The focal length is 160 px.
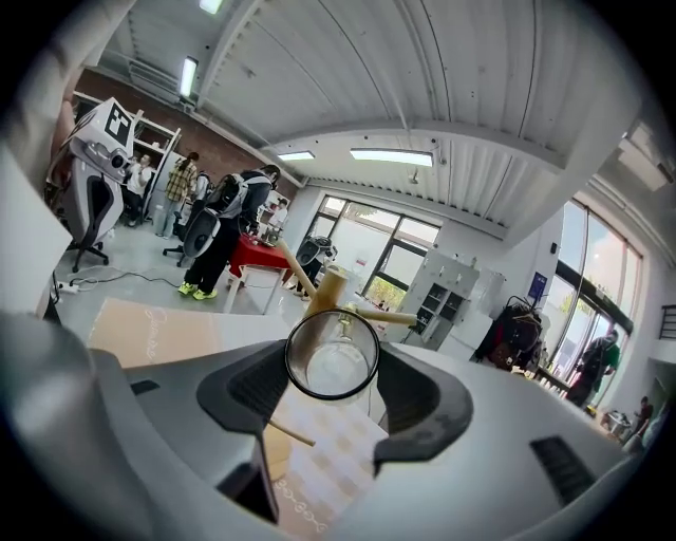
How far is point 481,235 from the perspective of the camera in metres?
2.302

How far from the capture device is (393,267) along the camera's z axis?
11.192 feet

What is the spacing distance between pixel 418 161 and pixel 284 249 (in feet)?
7.069

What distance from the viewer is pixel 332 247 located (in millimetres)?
2566

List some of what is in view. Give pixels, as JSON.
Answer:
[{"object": "clear glass cup", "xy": [332, 356]}]

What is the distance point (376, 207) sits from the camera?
384.7 centimetres

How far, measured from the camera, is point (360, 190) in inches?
146.75

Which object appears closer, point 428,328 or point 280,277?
point 280,277

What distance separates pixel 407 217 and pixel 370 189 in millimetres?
1101

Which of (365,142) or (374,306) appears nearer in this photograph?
(365,142)

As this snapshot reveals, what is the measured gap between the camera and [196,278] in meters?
1.418

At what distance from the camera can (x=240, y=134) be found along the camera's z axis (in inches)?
113.85

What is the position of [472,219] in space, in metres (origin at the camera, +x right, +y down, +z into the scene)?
(2.520, -0.908, 2.347)

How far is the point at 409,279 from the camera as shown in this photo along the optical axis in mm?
3193

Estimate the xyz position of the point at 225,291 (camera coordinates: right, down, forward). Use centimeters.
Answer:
(-145.1, 29.8, 184.7)

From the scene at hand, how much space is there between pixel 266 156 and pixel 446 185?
4.252 meters

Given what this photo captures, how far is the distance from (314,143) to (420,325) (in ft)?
12.749
